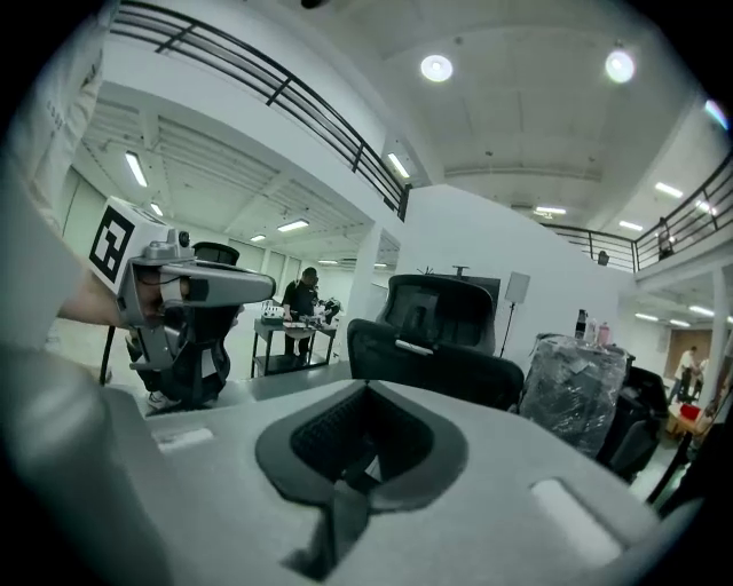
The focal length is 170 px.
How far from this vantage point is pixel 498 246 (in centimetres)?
229.5

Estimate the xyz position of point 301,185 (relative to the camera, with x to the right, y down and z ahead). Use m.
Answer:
(-1.034, -1.646, 2.326)

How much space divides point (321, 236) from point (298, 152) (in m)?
2.740

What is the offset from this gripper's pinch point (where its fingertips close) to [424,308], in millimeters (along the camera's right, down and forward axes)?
(133, -16, 275)

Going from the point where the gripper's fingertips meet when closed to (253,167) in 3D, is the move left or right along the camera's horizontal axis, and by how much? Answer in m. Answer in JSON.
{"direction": "left", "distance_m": 1.566}

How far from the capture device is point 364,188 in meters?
2.358

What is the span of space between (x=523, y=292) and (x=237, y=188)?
183.04 inches

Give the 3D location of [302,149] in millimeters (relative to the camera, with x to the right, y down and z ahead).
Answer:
(-734, -1599, 1534)

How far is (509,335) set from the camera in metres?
1.931

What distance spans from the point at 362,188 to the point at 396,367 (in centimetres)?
256.8

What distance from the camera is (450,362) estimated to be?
348mm

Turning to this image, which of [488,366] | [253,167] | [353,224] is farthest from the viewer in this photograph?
[353,224]

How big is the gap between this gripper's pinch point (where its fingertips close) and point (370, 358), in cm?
42.2

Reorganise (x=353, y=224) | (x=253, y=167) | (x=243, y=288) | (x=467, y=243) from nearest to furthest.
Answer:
(x=243, y=288)
(x=253, y=167)
(x=467, y=243)
(x=353, y=224)

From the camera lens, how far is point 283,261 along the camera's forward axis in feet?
22.065

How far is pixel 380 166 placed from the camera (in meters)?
3.027

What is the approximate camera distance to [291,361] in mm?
2052

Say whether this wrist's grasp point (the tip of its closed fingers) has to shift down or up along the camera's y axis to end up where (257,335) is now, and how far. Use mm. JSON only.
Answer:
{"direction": "down", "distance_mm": 484}

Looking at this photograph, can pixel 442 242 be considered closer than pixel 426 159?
Yes

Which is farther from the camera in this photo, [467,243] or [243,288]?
[467,243]

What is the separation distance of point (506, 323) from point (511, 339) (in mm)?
228

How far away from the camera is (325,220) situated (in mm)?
3521

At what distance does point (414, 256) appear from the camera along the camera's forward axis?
318.7 cm

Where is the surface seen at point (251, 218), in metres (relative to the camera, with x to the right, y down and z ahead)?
(-2.857, -1.814, 3.548)

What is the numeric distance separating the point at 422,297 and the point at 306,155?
83.91 inches

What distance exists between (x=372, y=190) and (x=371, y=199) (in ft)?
0.500

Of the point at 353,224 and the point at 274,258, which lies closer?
the point at 353,224
